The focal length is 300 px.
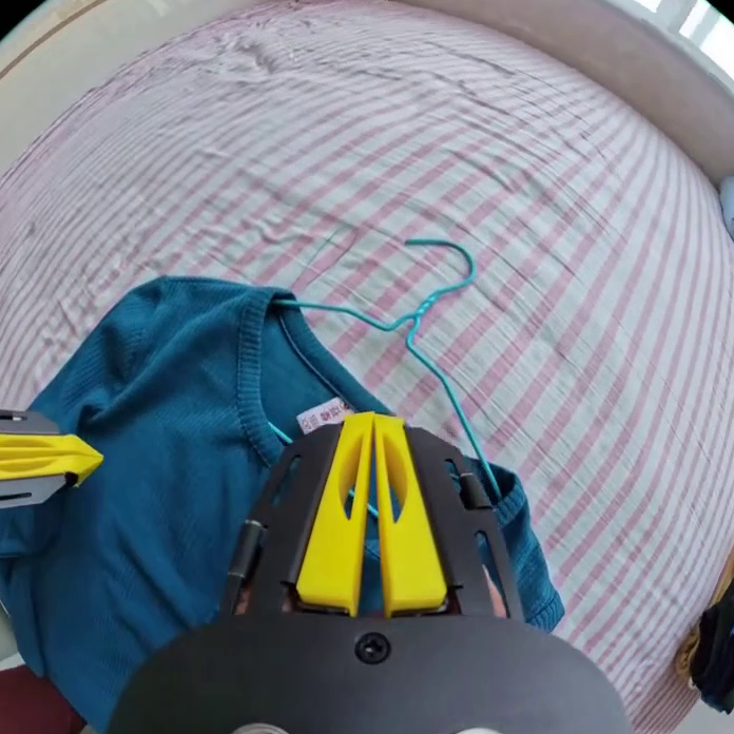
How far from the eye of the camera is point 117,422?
0.222 meters

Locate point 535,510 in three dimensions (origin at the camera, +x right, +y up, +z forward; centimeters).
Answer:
(15.2, -12.3, 21.7)

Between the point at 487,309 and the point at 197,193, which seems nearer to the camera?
the point at 487,309

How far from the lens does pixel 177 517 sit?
20.1 centimetres

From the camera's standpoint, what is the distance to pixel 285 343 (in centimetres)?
25.4

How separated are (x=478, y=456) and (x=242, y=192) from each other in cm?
39.2

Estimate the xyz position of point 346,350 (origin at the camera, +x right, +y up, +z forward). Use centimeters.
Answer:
(-1.8, 1.4, 25.6)

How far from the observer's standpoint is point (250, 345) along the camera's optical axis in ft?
0.821

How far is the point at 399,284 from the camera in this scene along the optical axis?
27.5 cm

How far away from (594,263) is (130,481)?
55.9cm

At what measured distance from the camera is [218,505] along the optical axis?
0.206 metres

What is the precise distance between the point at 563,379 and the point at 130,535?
0.443m

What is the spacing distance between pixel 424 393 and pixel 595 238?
323 millimetres

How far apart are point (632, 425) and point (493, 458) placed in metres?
0.181

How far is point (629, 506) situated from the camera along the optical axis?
215 mm

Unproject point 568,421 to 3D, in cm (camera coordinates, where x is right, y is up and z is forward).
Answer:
(19.2, -4.5, 23.9)

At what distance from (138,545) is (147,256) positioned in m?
0.324

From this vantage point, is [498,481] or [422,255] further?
[422,255]

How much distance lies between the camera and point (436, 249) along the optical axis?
287 mm

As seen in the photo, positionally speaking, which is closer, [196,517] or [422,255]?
[196,517]

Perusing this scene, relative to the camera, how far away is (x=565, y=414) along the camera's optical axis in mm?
240
